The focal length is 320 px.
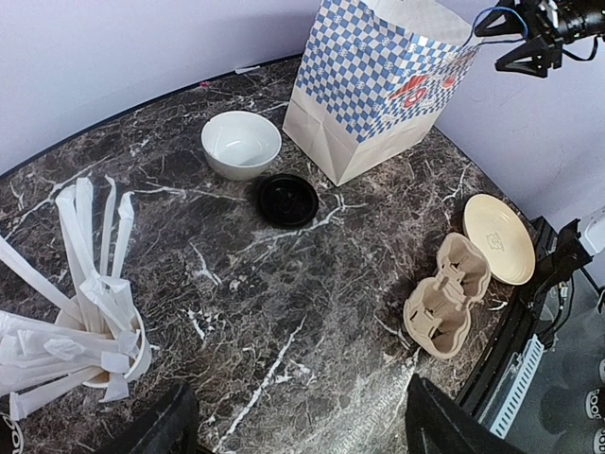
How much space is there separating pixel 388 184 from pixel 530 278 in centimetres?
35.1

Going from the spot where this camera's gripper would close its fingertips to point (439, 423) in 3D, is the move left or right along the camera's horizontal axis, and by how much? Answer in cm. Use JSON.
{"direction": "right", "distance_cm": 3.4}

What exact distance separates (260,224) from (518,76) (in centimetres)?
65.4

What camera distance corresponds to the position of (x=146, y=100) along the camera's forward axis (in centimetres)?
55.0

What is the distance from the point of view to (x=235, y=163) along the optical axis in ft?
1.568

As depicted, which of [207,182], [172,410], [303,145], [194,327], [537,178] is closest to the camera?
[172,410]

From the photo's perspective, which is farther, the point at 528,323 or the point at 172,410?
the point at 528,323

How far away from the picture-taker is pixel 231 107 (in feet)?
1.877

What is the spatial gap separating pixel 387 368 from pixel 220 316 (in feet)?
0.741

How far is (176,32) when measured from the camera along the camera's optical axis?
0.480 metres

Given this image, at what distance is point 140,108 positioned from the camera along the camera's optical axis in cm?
52.1

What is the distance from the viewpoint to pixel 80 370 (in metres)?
0.192

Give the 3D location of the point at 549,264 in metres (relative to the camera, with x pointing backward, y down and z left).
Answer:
(-0.484, 0.069, -0.488)

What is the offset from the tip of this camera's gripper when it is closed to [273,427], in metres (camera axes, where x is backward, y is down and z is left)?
(-0.232, 0.173, 0.026)

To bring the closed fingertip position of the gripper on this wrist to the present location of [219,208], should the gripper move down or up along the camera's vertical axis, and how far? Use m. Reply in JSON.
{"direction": "up", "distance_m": 0.082}

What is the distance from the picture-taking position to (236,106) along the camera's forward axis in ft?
1.894

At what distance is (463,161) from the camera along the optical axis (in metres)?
0.674

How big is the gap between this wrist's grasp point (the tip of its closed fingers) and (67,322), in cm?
25.2

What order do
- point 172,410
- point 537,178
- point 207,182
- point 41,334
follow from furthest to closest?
point 537,178 > point 207,182 > point 41,334 > point 172,410

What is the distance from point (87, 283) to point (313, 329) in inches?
10.78

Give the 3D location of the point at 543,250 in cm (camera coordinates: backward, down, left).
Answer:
(-58.3, 4.9, -56.2)

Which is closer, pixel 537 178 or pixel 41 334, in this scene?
pixel 41 334

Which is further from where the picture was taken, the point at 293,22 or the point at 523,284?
the point at 293,22

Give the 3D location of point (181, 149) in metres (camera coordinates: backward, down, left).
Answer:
(-0.495, -0.127, 0.182)

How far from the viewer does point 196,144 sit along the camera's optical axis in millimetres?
507

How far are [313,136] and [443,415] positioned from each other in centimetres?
48.3

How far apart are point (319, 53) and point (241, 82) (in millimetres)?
258
